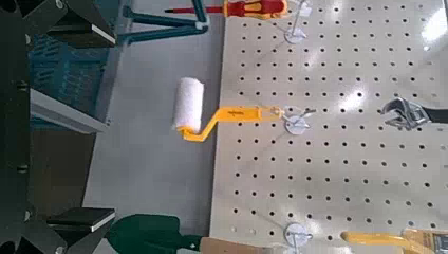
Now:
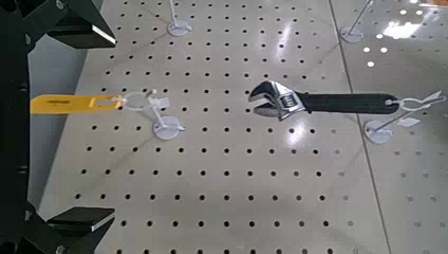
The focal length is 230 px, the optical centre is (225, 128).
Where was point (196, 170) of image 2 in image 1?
[321, 159]
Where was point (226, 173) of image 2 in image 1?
[345, 161]
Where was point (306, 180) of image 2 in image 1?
[413, 170]
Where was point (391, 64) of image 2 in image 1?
out of view
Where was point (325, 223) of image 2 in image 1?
[429, 204]
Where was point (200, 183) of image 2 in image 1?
[325, 169]
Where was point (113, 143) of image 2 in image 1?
[256, 136]
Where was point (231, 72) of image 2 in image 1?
[345, 76]
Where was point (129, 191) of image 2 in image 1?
[273, 172]
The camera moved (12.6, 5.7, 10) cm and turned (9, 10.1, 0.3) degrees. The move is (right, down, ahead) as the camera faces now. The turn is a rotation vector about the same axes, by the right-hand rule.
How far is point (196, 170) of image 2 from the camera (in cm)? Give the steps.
In image 1: (321, 159)
Lens distortion: small
With the camera's turn undone = (321, 159) rotated by (-9, -10.1, -0.3) degrees = (279, 194)
Parallax in x = 279 - 196 = 83 px
Pixels from centre = 279 - 225 = 54 px
Depth = (focal length * move right - pixels from centre * move ahead) / parallax = (230 * 12.6 - 54 * 10) / 83 = (2898 - 540) / 83 = 2358 / 83 = 28.4 cm
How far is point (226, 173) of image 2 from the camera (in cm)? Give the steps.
In image 1: (345, 161)
Lens distortion: small
With the camera's turn undone = (345, 161) rotated by (-9, -10.1, -0.3) degrees = (301, 195)
Parallax in x = 301 - 226 = 75 px
Pixels from centre = 301 - 225 = 76 px
Depth = (focal length * move right - pixels from centre * move ahead) / parallax = (230 * 12.6 - 76 * 10) / 75 = (2898 - 760) / 75 = 2138 / 75 = 28.5 cm
